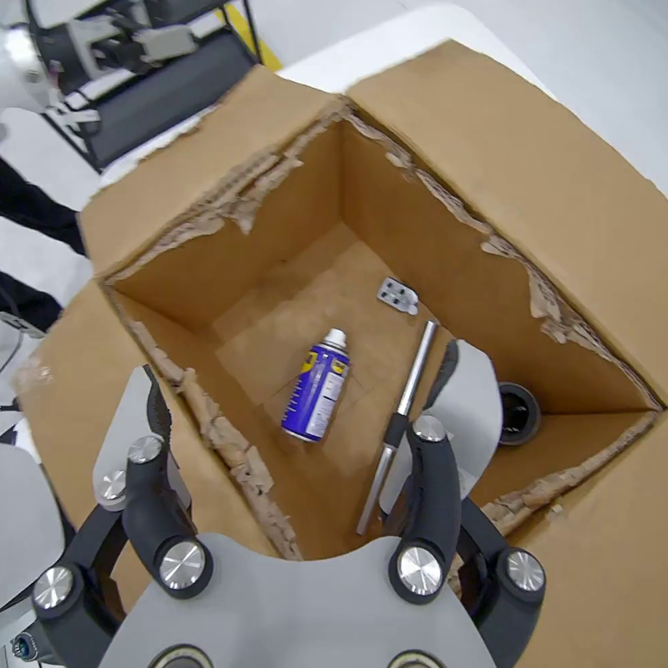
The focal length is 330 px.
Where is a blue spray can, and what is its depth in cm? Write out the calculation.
Location: (317, 386)
Edges: (298, 438), (340, 330)
Size in the image = sqrt((340 - 298)**2 + (438 - 330)**2) = 116 px
Actual size ~ 11.5 cm
Distance from the camera = focal length * actual size / size in the image = 330 * 11.5 / 116 = 32.7 cm
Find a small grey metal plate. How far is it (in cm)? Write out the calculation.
Location: (396, 294)
Edges: (380, 285), (418, 307)
Size in the image = sqrt((418 - 380)**2 + (307 - 285)**2) = 44 px
Actual size ~ 4.7 cm
Distance from the camera = focal length * actual size / size in the image = 330 * 4.7 / 44 = 35.2 cm
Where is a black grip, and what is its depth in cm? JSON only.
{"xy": [399, 418], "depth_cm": 32.8}
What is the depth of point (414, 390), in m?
0.334
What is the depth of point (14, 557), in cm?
30.7
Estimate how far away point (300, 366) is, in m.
0.363
